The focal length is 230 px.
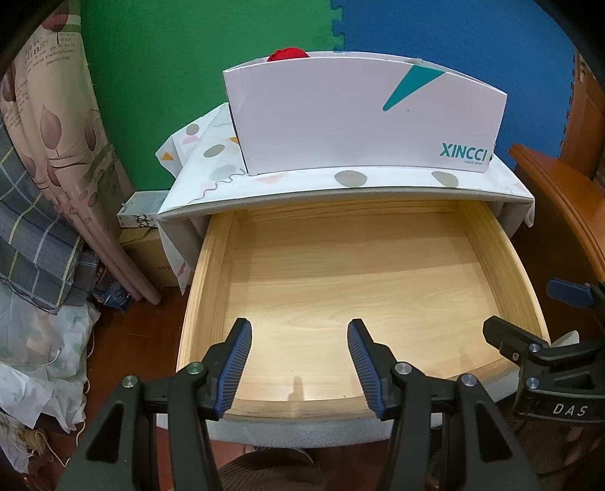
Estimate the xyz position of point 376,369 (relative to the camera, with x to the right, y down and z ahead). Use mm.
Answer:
(29, 41, 76)

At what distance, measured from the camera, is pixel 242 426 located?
0.117 metres

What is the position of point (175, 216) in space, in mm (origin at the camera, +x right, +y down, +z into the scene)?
(-127, -45, 214)

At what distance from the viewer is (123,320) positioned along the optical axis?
0.632 metres

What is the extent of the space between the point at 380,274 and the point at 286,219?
0.563 feet

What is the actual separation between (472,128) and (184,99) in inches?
23.28

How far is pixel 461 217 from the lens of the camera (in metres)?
0.330

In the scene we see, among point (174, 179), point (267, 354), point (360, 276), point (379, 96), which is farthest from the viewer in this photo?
point (174, 179)

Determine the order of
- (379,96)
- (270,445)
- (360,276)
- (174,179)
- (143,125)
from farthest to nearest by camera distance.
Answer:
(174,179), (143,125), (360,276), (379,96), (270,445)

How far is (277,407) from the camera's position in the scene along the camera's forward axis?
0.505 ft

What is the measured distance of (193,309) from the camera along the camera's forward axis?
0.698 ft

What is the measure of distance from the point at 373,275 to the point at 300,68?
25.7cm

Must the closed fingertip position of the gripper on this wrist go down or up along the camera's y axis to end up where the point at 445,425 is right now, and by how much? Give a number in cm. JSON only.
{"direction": "down", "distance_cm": 2.9}

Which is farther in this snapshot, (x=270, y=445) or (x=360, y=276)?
(x=360, y=276)

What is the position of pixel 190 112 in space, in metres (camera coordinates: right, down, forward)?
(-0.271, -0.371, 0.455)

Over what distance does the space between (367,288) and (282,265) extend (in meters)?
0.120

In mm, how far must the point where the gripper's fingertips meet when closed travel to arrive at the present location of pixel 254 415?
97

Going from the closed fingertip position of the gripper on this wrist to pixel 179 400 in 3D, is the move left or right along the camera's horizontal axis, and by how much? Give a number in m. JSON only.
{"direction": "left", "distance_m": 0.038}

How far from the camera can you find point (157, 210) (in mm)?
541

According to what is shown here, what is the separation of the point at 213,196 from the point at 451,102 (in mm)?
253

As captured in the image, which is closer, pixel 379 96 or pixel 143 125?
pixel 379 96

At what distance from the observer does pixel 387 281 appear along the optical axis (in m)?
0.293

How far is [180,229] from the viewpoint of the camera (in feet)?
0.790

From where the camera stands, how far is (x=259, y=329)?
27.1 centimetres

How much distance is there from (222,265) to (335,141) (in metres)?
0.202

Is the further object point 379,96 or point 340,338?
point 340,338

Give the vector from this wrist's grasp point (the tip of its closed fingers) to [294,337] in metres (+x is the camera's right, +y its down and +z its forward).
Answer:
(-0.004, 0.056, 0.132)
